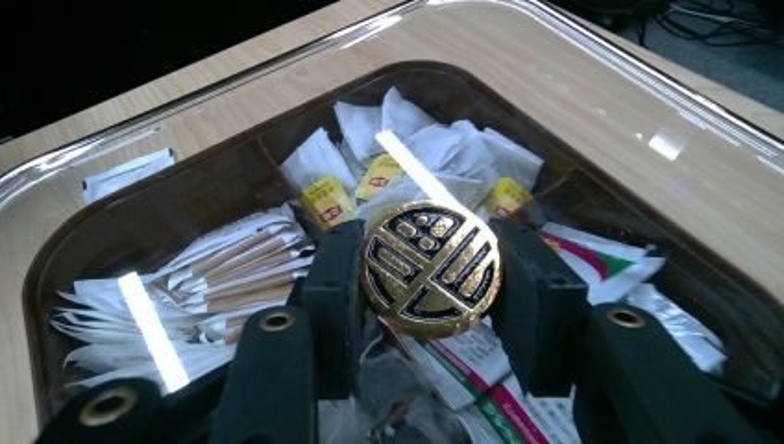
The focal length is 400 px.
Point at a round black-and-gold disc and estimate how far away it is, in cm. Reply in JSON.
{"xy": [431, 258], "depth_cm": 9.1}
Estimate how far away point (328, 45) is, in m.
0.386
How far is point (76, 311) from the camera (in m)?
0.183
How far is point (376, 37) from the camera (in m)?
0.387
